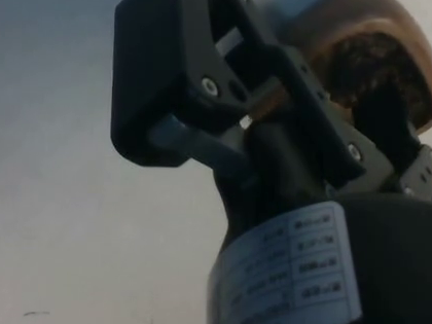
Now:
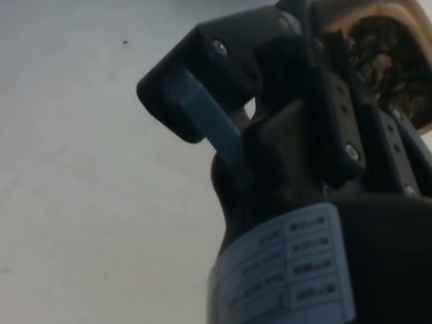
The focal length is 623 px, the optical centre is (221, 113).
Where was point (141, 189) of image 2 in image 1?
[209, 242]
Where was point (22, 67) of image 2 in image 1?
[100, 106]
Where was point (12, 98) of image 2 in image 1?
[83, 138]
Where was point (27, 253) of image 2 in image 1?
[69, 297]
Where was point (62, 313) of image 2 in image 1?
out of view
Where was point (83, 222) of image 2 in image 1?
[138, 270]
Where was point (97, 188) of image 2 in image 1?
[160, 238]
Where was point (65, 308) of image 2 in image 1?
out of view
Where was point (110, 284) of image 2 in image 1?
out of view
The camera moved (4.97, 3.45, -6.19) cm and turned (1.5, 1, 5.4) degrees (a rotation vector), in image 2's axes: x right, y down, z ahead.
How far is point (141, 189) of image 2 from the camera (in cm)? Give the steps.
Same point in image 1: (209, 242)
Lens distortion: small
Without the rotation = (209, 242) rotated by (-1.5, -1, -5.4) degrees = (211, 260)
Shift in y = 260 - 189 = 71 px
Pixels from centre = 260 - 113 = 147 px
Depth = (focal length * move down - pixels from centre * move ahead) / shift = (623 * 3.45 - 147 * (-6.19)) / 71 = (2149.35 - (-909.93)) / 71 = 3059.28 / 71 = 43.1 cm
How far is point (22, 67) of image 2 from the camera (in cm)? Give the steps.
Same point in image 1: (100, 106)
Lens distortion: small
Without the rotation = (100, 106) rotated by (-1.5, -1, -5.4) degrees = (89, 134)
Shift in x = 89 - 22 = 67 px
Pixels from centre = 89 - 221 = -132 px
Depth = (focal length * move right - pixels from centre * move ahead) / shift = (623 * 4.97 - (-132) * (-6.19)) / 67 = (3096.31 - 817.08) / 67 = 2279.23 / 67 = 34.0 cm
